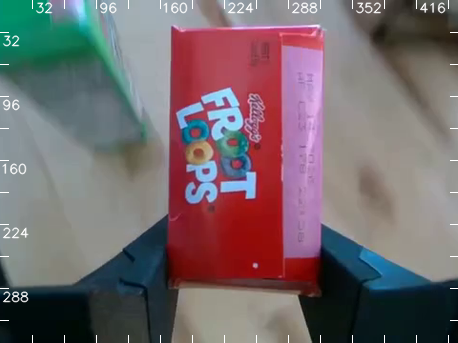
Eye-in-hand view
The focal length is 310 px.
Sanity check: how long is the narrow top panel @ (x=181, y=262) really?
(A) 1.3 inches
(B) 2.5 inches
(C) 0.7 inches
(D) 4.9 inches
(B) 2.5 inches
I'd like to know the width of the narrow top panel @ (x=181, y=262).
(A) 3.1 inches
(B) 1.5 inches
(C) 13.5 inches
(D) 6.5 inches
(B) 1.5 inches
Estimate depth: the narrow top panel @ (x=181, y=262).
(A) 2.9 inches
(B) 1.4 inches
(A) 2.9 inches
